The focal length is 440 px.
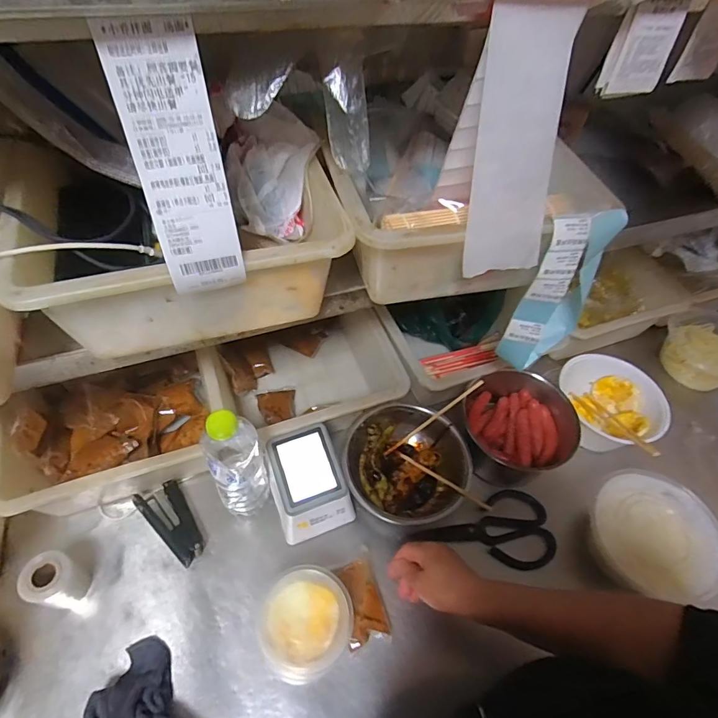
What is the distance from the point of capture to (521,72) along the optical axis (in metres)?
0.329

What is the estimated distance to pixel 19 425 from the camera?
1.818 feet

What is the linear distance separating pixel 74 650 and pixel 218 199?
0.558m

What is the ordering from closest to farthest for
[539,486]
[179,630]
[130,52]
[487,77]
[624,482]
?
1. [130,52]
2. [487,77]
3. [179,630]
4. [624,482]
5. [539,486]

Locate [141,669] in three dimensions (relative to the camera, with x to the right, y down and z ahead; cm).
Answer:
(-24.3, 34.7, 49.3)

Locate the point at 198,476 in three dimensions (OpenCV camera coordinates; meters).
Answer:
(-0.234, 0.172, 0.642)

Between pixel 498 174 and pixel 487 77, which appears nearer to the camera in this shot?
pixel 487 77

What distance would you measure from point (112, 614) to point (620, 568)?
63.2 centimetres

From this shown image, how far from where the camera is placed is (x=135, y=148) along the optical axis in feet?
0.938

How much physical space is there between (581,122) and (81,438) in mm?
816

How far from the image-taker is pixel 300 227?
47.4 centimetres

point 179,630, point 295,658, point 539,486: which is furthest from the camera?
point 539,486

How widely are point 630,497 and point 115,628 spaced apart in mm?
688

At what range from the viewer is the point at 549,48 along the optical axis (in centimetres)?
33.0

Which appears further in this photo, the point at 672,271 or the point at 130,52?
the point at 672,271

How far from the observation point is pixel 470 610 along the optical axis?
1.525 feet

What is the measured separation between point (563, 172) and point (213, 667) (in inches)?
27.37

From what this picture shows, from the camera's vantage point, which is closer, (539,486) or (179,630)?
(179,630)

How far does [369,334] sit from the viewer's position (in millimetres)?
722

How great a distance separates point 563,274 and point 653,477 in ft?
1.249

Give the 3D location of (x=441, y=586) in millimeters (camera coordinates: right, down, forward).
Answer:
(91, 251, 488)

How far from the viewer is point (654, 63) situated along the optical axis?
0.394m

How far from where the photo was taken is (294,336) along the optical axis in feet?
2.617
